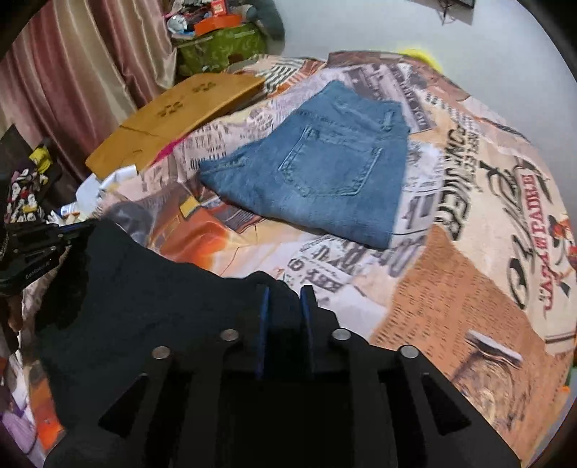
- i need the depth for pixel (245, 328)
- 8.2 cm
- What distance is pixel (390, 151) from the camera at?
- 26.4 cm
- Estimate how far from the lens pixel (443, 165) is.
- 23.2 cm
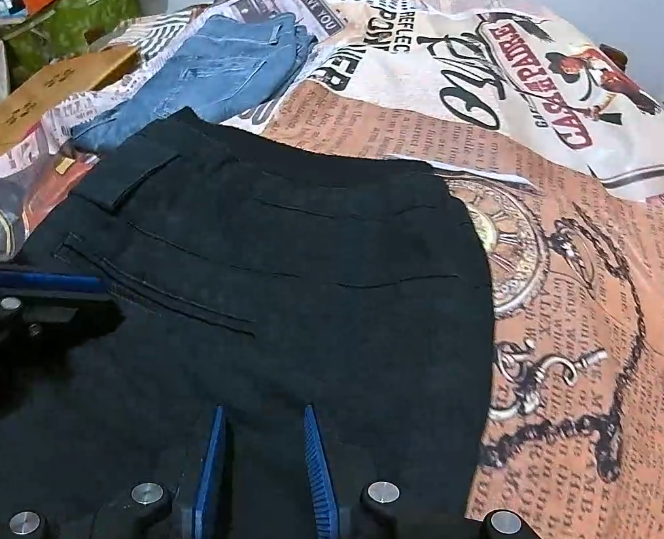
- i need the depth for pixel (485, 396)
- 13.5 cm
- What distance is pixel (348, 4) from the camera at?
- 53.0 cm
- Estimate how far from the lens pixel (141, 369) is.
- 13.4 cm
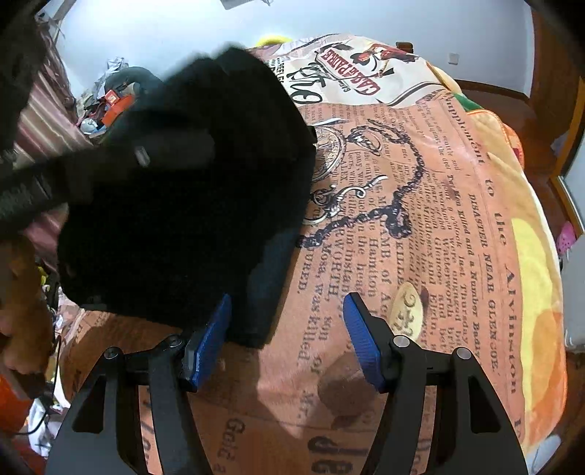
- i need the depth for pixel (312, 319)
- 12.4 cm
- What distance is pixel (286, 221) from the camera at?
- 16.6 cm
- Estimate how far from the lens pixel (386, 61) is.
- 30.7 cm
